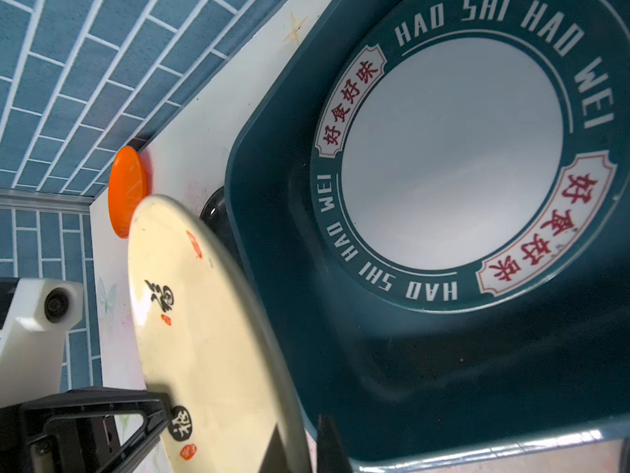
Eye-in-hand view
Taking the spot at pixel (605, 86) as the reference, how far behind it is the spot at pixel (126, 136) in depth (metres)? About 0.407 m.
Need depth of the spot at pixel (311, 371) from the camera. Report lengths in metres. Roughly 0.237 m.
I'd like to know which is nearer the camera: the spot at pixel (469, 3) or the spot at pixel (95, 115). That's the spot at pixel (469, 3).
